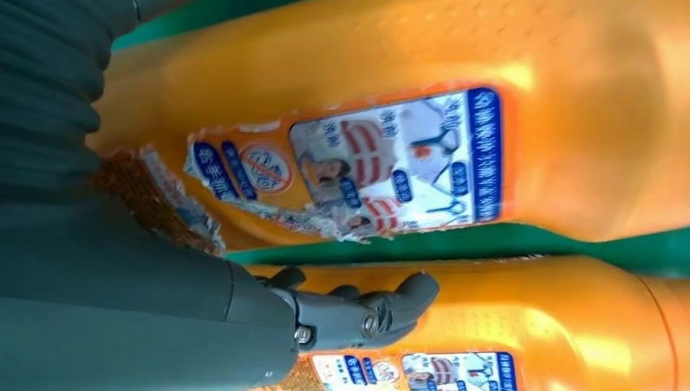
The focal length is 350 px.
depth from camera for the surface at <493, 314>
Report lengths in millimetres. Close to 209 mm.
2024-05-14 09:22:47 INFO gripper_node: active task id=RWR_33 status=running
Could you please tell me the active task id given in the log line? The active task id is RWR_33.
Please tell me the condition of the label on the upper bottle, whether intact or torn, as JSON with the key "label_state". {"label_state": "torn"}
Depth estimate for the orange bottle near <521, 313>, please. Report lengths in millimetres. 204 mm from the camera.
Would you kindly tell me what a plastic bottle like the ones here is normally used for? A plastic bottle is normally used for storing and pouring liquids.
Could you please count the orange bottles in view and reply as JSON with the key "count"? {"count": 2}
